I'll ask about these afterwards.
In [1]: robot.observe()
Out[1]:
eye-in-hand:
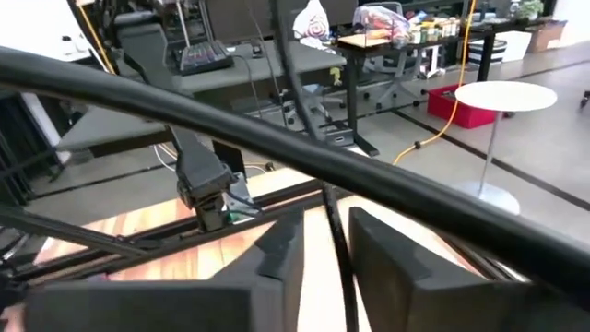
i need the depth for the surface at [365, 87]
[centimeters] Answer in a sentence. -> The surface at [365, 87] has a depth from the camera of 356 centimeters.
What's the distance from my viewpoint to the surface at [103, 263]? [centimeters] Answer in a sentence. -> The surface at [103, 263] sits 53 centimeters from the camera.
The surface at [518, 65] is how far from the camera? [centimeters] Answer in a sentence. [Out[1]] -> From the lens, the surface at [518, 65] is about 378 centimeters away.
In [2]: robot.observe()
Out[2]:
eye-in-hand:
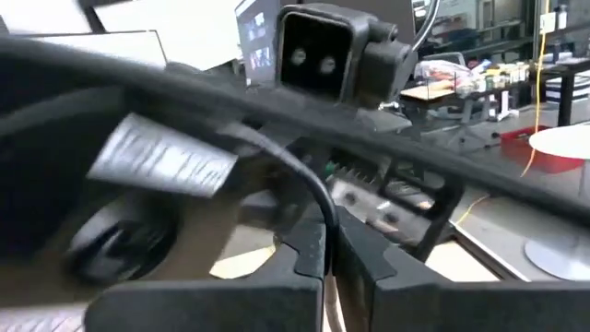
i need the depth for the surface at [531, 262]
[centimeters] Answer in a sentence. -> The distance from the camera to the surface at [531, 262] comes out to 153 centimeters.
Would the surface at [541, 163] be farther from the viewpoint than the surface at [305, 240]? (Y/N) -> Y
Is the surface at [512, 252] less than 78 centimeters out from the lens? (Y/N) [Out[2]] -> N
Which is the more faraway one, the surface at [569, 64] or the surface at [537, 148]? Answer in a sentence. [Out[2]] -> Of the pair the surface at [569, 64] and the surface at [537, 148], the one farther out is the surface at [569, 64].
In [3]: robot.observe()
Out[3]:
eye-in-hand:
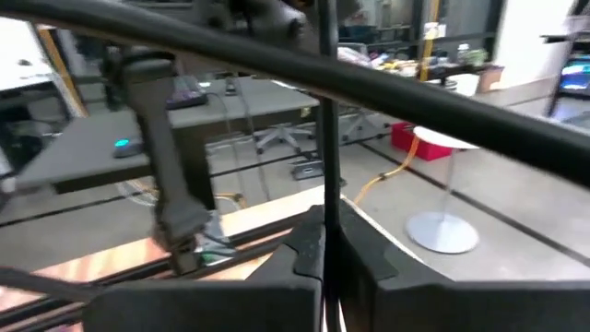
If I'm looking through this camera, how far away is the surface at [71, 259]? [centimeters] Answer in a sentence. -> Along the camera's viewing axis, the surface at [71, 259] is 177 centimeters out.
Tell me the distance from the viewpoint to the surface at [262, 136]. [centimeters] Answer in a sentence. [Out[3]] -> The surface at [262, 136] sits 320 centimeters from the camera.
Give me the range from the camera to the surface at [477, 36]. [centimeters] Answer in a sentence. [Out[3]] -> The distance between the lens and the surface at [477, 36] is 408 centimeters.
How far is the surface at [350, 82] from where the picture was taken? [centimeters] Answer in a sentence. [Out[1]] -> In camera coordinates, the surface at [350, 82] has a depth of 239 centimeters.
